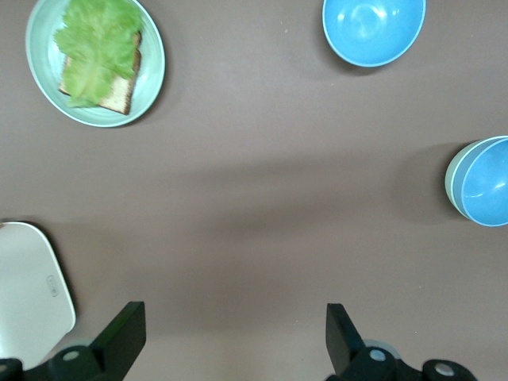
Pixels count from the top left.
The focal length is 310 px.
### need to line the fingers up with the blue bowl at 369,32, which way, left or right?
From the hand's current position, the blue bowl at 369,32 is to the right.

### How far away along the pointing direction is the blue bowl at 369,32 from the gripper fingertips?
Along the gripper's pointing direction, the blue bowl at 369,32 lies ahead of the fingertips by 0.303 metres.

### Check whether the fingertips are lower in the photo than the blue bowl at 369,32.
Yes.

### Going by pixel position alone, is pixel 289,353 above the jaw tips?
No.

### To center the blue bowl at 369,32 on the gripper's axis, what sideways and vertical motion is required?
The sideways and vertical offset from the gripper's axis to the blue bowl at 369,32 is 0.173 metres to the right and 0.271 metres up.

